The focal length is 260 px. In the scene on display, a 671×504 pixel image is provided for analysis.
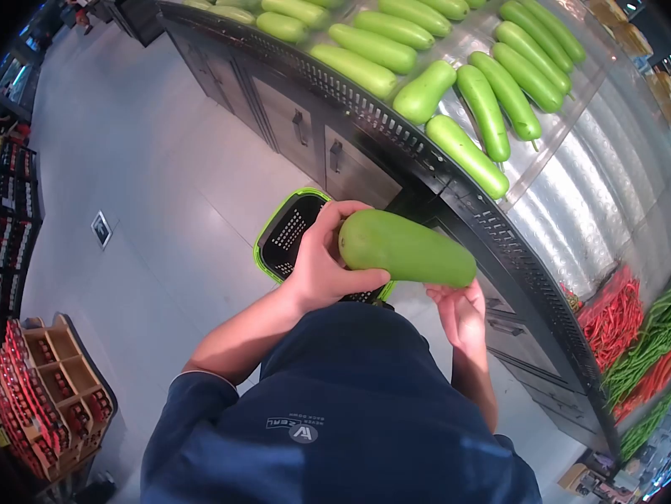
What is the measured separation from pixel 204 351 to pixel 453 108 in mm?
672

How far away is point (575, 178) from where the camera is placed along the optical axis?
1.361ft

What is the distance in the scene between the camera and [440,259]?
0.277 metres

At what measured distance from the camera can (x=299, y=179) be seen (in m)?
1.535

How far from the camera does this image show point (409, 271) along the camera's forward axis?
26.2 cm

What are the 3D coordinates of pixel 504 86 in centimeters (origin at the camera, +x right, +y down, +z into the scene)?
(35.4, -35.7, 37.3)

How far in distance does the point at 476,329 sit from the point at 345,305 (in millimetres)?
247

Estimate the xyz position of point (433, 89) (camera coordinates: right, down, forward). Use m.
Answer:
(0.193, -0.329, 0.415)

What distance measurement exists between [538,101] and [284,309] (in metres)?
0.676

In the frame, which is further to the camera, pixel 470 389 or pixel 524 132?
pixel 524 132

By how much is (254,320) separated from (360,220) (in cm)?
17.0

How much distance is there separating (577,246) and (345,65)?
0.730 metres

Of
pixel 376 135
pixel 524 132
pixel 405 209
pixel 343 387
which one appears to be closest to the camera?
pixel 343 387

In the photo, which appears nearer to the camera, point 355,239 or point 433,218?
point 355,239

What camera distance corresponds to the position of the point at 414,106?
43.0cm

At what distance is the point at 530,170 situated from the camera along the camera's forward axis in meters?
0.437

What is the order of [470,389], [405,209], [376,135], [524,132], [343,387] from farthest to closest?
[405,209] → [376,135] → [524,132] → [470,389] → [343,387]

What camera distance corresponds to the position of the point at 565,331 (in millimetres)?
508

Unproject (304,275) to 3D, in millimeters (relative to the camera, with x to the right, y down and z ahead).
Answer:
(-32, 24, 266)

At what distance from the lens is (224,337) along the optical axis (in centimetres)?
30.0

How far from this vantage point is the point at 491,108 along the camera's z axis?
396 millimetres

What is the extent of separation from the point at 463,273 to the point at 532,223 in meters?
0.366
